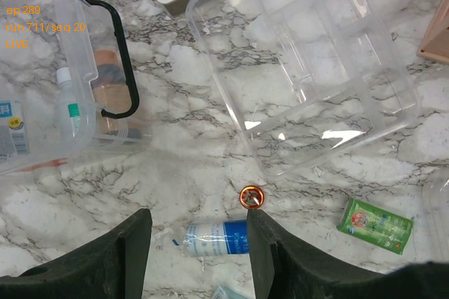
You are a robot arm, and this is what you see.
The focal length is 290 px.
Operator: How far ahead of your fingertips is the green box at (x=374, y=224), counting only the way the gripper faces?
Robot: 5.4 cm
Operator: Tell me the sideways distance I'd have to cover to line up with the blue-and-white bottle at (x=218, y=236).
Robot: 1.4 cm right
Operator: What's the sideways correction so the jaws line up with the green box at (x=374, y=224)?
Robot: 15.7 cm right
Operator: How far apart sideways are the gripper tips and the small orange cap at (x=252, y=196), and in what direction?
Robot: 5.0 cm right
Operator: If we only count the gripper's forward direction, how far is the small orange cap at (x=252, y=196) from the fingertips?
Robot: 9.8 cm
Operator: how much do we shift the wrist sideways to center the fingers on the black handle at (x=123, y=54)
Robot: 7.1 cm left
